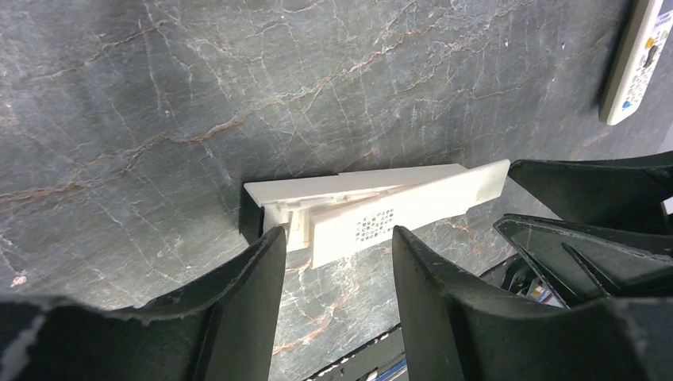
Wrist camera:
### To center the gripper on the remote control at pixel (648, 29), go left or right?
Right

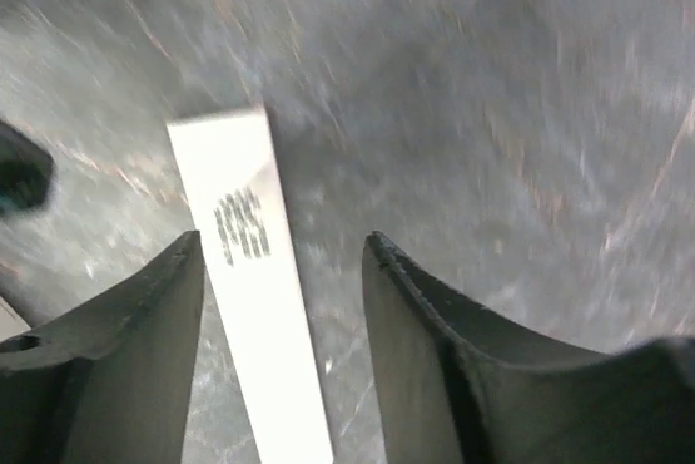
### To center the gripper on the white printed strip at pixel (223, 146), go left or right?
Left

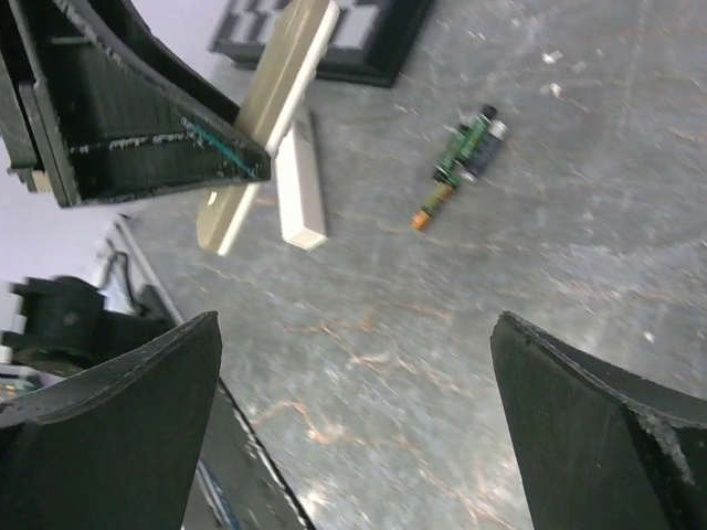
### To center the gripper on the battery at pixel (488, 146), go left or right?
Right

